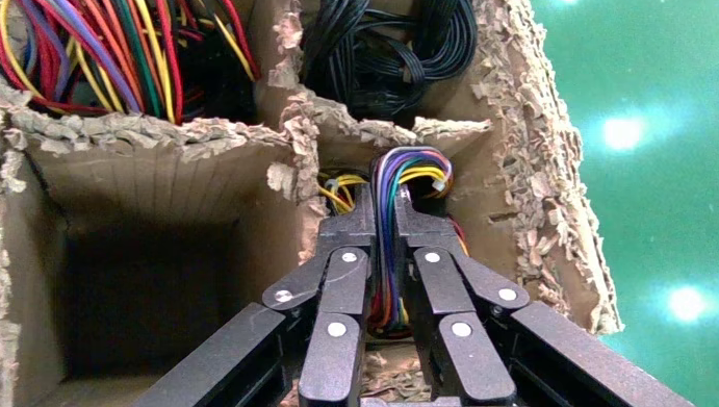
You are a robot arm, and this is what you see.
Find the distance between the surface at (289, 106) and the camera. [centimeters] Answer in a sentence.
It's roughly 16.5 cm from the lens.

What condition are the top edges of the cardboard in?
They are frayed and torn, with flaky bits of cardboard peeling off.

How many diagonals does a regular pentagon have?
A regular pentagon has five diagonals.

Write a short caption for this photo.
A black gripper reaches into a worn, divided cardboard box to take hold of a bundle of colorful wires.

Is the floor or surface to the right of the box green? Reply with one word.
Yes

